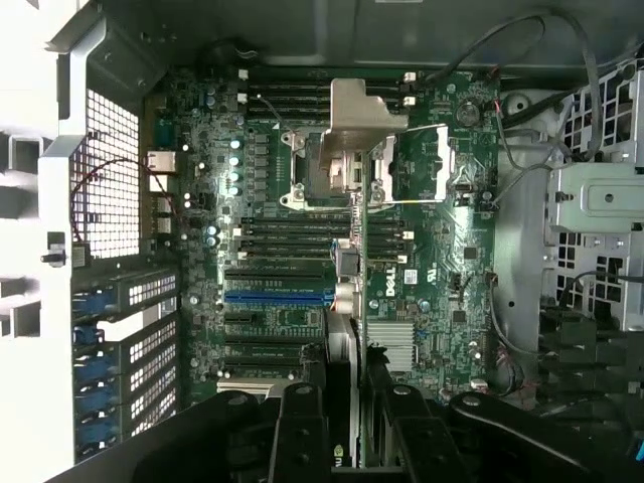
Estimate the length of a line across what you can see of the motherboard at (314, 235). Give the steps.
Physical size ~ 30.1 cm
Edges: (159, 235), (493, 235)
Apparent size = 493 - 159 = 334 px
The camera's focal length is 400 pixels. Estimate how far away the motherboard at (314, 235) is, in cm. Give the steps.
Distance = focal length * physical size / apparent size = 400 * 30.1 / 334 = 36.0 cm
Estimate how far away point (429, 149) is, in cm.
35.5
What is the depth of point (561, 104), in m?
0.361
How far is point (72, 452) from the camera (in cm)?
22.0
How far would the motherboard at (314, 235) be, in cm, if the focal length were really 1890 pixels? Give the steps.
Distance = focal length * physical size / apparent size = 1890 * 30.1 / 334 = 170.3 cm
